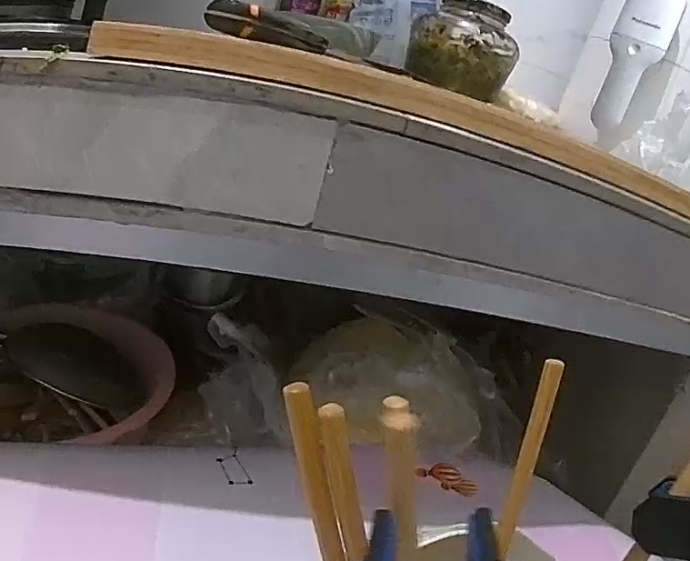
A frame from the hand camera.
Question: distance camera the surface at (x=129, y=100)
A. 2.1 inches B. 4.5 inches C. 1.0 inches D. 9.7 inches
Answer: D

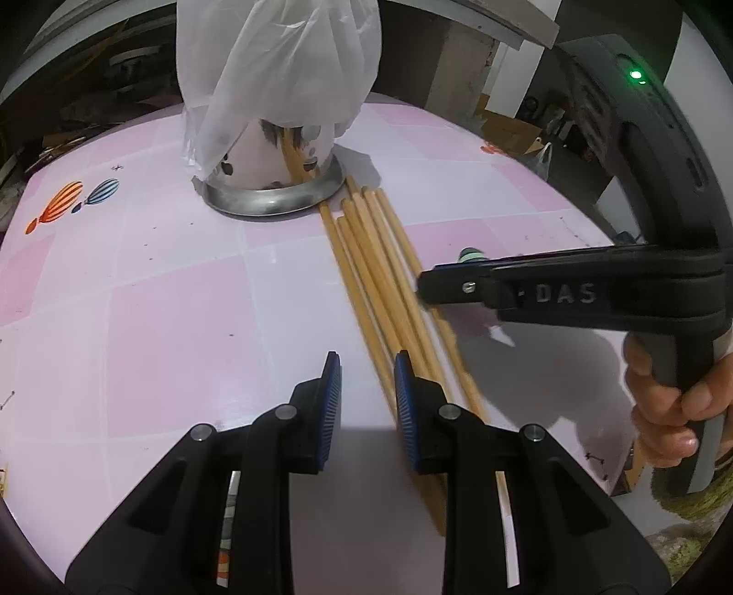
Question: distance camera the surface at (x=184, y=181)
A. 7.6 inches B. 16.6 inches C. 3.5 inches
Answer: A

